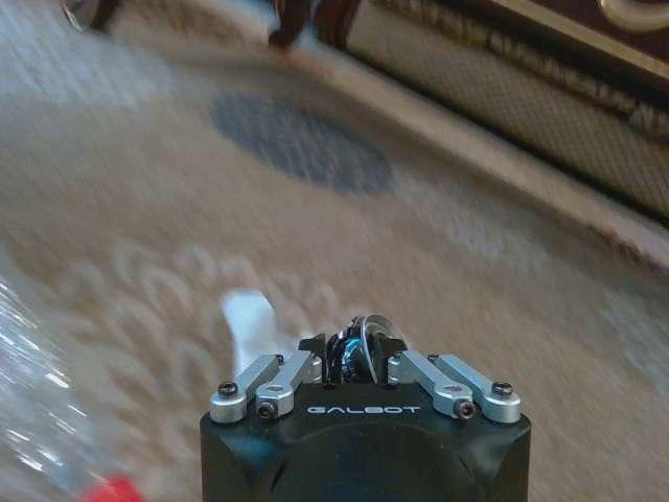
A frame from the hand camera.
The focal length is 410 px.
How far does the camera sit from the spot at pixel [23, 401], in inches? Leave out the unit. 9.1
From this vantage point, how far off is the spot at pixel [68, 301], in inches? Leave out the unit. 11.8
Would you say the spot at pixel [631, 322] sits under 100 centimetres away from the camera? Yep
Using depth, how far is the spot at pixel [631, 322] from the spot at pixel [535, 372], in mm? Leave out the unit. 347
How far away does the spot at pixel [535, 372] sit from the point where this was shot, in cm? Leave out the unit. 45.8
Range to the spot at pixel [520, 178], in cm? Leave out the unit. 122.0
